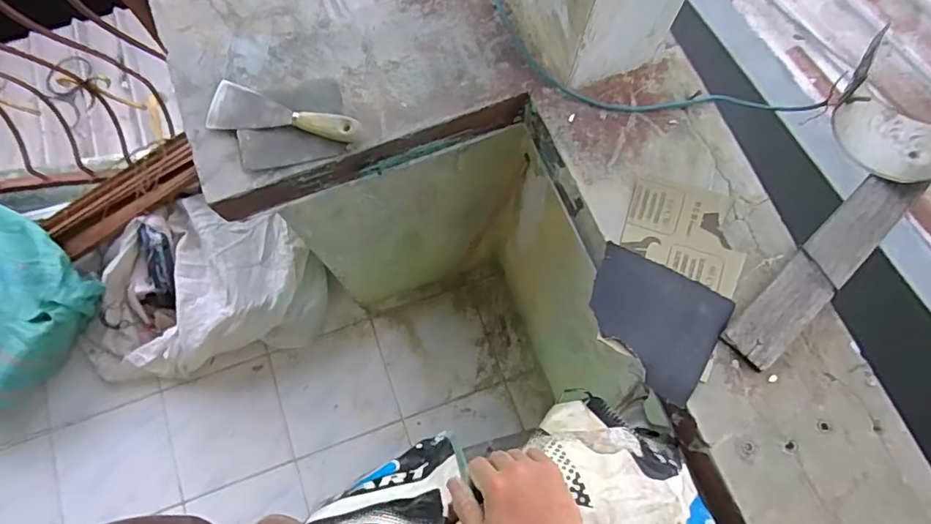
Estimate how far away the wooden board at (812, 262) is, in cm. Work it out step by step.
Opposite edges: (897, 182), (740, 354)
Physical size across the view ≈ 28.0 cm
Apparent size = √((897 − 740)² + (354 − 182)²) = 233 px
Focal length ≈ 540 px
Distance from the camera = focal length × physical size / apparent size = 540 × 28.0 / 233 = 64.9 cm
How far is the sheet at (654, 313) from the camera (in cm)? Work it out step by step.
Opposite edges: (591, 296), (712, 354)
Physical size across the view ≈ 15.7 cm
Apparent size = √((712 − 591)² + (354 − 296)²) = 134 px
Distance from the camera = focal length × physical size / apparent size = 540 × 15.7 / 134 = 63.3 cm
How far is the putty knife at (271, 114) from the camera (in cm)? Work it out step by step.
Opposite edges: (210, 103), (357, 139)
Physical size across the view ≈ 19.6 cm
Apparent size = √((357 − 210)² + (139 − 103)²) = 151 px
Distance from the camera = focal length × physical size / apparent size = 540 × 19.6 / 151 = 70.1 cm
